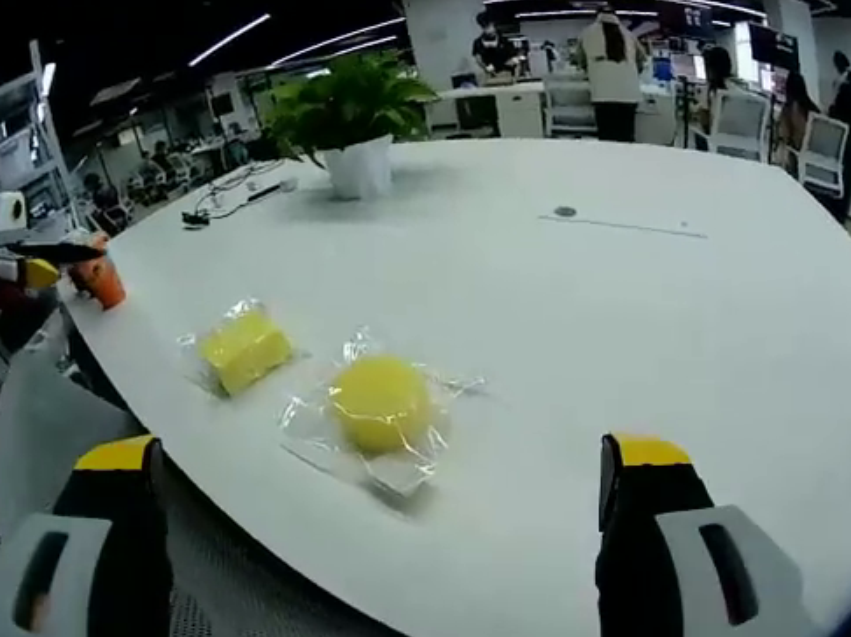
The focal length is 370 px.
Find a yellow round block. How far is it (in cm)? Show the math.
Position in the image: (382, 399)
Opposite edges: (331, 404), (429, 404)
Size in pixels = 429 - 331 = 98 px
Real size: about 7.6 cm
Distance = focal length * real size / size in pixels = 370 * 7.6 / 98 = 28.7 cm
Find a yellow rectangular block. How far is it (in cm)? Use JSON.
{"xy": [246, 347], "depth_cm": 36.2}
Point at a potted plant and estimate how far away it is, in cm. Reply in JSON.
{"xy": [347, 112], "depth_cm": 67.2}
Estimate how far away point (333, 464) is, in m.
0.27
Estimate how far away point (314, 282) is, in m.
0.55
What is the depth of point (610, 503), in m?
0.07
